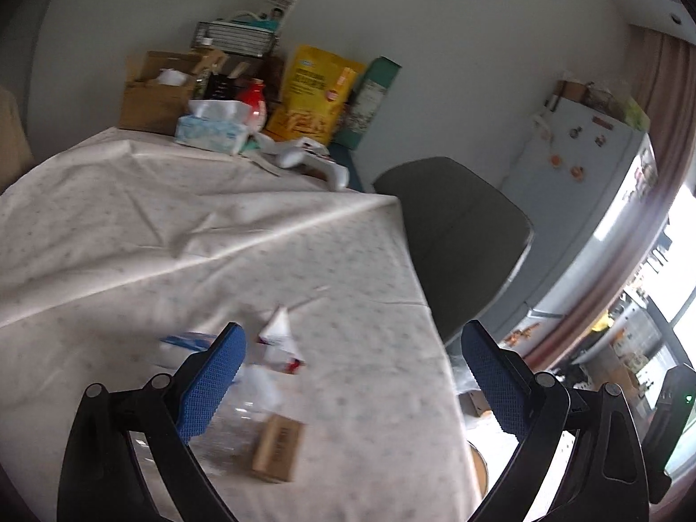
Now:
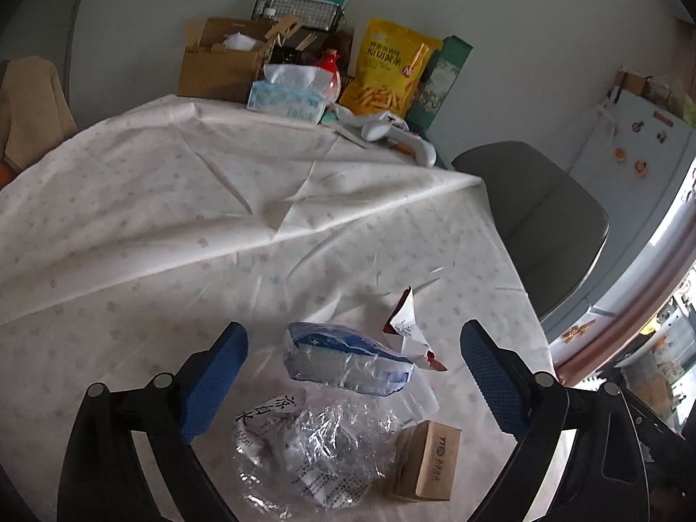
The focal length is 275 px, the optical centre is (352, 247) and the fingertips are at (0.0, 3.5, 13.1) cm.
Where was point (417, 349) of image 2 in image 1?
[282, 356]
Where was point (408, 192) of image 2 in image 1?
[305, 219]
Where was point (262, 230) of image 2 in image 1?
[166, 260]
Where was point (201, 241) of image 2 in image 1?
[121, 269]
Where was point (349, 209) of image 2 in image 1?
[246, 238]
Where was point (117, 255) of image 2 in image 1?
[62, 281]
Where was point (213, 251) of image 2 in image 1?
[129, 277]
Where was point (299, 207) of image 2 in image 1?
[199, 238]
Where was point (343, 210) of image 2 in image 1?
[239, 239]
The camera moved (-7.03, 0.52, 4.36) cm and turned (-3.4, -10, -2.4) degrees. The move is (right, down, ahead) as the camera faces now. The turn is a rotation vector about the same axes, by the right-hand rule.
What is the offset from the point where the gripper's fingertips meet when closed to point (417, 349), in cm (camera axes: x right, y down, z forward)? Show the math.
Match in image 1: (282, 356)
Lens distortion: too large to triangulate
Depth by eye ≈ 18.6 cm
Right of the camera ≈ 4.7 cm
Down from the camera ≈ 7.4 cm
From the fingertips = (right, down, depth) - fingertips = (4.7, 7.4, 18.6) - (0.0, 3.5, 13.1) = (4.7, 3.9, 5.5) cm
Would the fingertips close on that exact spot? no
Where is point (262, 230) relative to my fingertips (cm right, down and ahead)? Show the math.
Match in image 1: (166, 260)
Lens distortion: too large to triangulate
Depth by eye ≈ 22.0 cm
Right of the camera ≈ -7.5 cm
Down from the camera ≈ -1.4 cm
From the fingertips = (right, down, depth) - fingertips = (-7.5, -1.4, 22.0) - (0.0, 3.5, 13.1) = (-7.5, -4.9, 8.9) cm
Would the fingertips close on that exact spot? no
